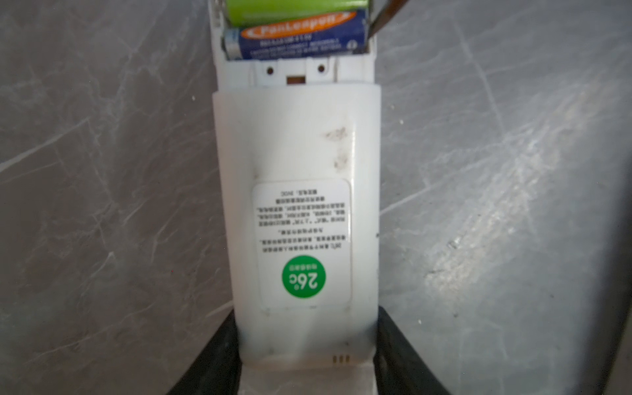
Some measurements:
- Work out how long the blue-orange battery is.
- 4.3 centimeters
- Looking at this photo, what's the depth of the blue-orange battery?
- 6.5 centimeters
